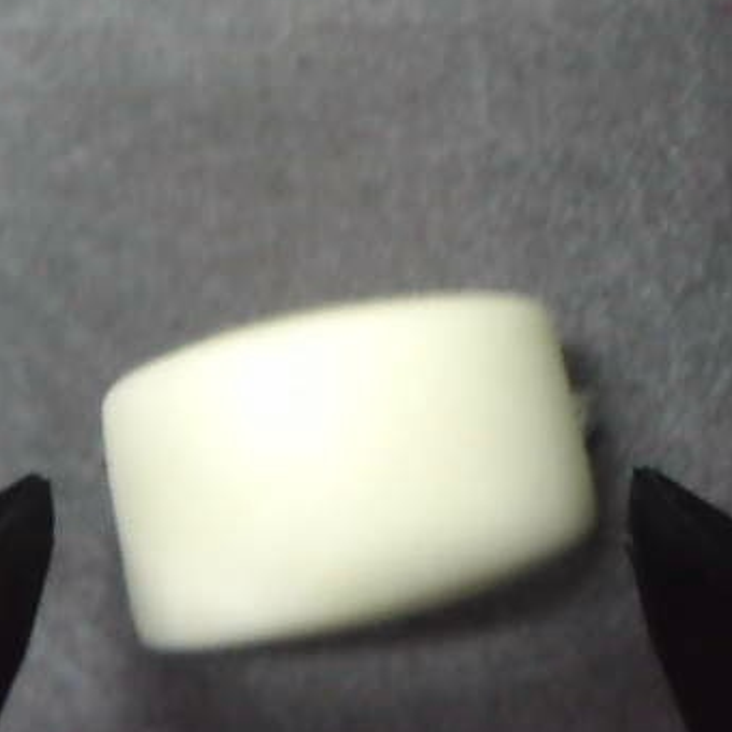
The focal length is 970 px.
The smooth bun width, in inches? 1.5
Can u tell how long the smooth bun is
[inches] 2.5
